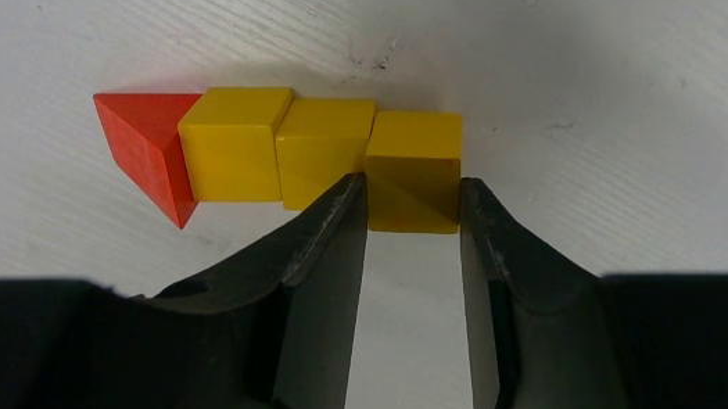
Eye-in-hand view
### To get the yellow block at column 228, row 131 over to the yellow cube at column 413, row 154, would it have to go right or left in the image?
right

### Is the yellow block at column 228, row 131 small enough across to fit between gripper fingers set to 0.01 metres? (Y/N)
N.

### Is the yellow cube at column 413, row 154 under 0.059 metres wide? (Y/N)
Y.

